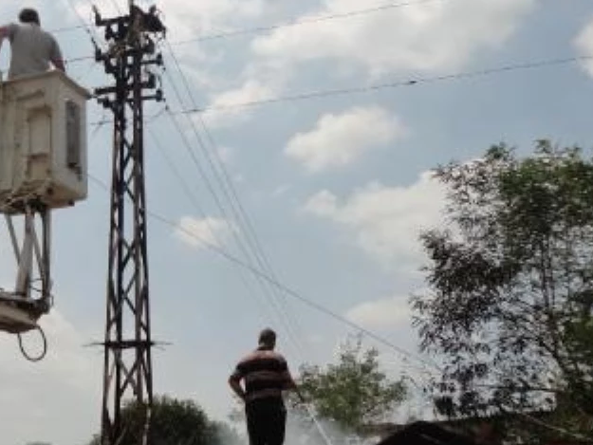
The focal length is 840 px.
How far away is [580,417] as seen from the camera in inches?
628

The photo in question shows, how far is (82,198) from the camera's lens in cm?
780

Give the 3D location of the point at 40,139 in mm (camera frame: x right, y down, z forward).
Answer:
(-2392, -771, 7673)

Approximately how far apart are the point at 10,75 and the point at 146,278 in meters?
6.22

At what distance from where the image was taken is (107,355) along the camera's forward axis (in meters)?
13.3

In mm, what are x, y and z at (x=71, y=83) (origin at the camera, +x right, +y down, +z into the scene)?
(-2201, -1357, 8063)

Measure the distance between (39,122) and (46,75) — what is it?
49 cm

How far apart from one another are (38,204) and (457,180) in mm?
11079

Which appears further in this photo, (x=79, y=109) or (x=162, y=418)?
(x=162, y=418)

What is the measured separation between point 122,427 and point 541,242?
8651 mm

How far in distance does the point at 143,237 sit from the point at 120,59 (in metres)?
3.42

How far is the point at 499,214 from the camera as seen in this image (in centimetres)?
1686

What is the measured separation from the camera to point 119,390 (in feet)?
43.4

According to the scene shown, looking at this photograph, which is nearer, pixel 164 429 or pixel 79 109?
pixel 79 109

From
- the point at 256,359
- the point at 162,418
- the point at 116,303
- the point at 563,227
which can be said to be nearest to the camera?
the point at 256,359

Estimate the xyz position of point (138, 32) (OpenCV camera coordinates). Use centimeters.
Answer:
(-289, -346, 1509)

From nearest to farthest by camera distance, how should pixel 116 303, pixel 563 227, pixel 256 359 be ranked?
1. pixel 256 359
2. pixel 116 303
3. pixel 563 227

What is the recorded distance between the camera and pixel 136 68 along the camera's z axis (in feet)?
49.0

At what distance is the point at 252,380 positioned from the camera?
730cm

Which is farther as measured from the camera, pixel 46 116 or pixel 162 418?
pixel 162 418

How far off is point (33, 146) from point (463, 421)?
37.9 ft

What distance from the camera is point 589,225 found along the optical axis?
16.5 meters

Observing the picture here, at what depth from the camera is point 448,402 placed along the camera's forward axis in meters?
16.9
